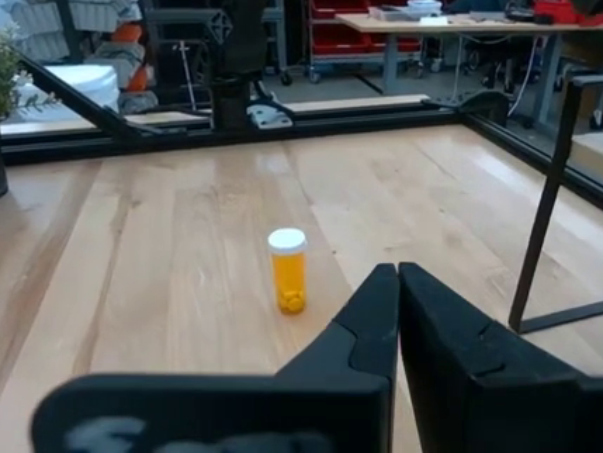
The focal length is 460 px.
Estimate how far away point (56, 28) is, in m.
2.209
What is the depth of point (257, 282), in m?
0.373
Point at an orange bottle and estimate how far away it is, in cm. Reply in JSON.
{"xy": [288, 270], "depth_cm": 32.2}
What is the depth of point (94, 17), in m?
2.270
